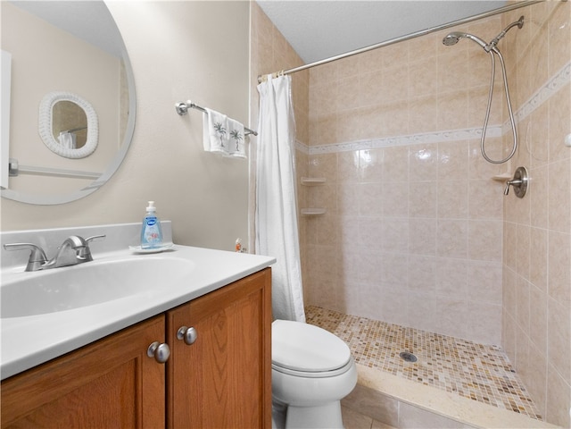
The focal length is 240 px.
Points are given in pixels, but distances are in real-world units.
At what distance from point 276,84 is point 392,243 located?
1459 millimetres

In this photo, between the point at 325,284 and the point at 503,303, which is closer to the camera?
the point at 503,303

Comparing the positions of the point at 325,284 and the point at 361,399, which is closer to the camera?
the point at 361,399

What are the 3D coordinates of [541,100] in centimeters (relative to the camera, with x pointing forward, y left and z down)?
(116, -121, -54)

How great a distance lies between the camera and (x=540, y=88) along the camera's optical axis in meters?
1.16

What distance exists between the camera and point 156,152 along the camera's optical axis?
100cm

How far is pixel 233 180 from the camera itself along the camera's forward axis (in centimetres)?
138

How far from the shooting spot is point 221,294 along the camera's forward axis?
1.87ft

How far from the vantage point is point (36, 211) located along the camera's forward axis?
2.28 ft

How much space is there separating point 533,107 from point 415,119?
2.36 ft

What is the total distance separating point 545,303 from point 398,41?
144 centimetres

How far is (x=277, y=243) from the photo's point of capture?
4.79ft

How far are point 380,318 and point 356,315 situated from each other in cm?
19

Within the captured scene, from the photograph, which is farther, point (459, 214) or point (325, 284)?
point (325, 284)

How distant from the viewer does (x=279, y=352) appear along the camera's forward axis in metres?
1.01

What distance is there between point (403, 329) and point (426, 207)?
0.96m

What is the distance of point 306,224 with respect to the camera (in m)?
2.28

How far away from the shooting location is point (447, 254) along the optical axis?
1801 mm

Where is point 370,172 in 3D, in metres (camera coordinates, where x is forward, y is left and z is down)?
(2.04, -0.71, -0.35)

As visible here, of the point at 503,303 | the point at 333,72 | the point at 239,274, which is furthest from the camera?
the point at 333,72

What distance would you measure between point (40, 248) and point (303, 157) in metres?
1.85

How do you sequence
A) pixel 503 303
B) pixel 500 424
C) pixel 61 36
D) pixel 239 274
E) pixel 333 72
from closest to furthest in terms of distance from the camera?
pixel 239 274 → pixel 61 36 → pixel 500 424 → pixel 503 303 → pixel 333 72

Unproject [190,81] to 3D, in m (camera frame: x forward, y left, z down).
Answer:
(1.14, 0.44, -0.62)
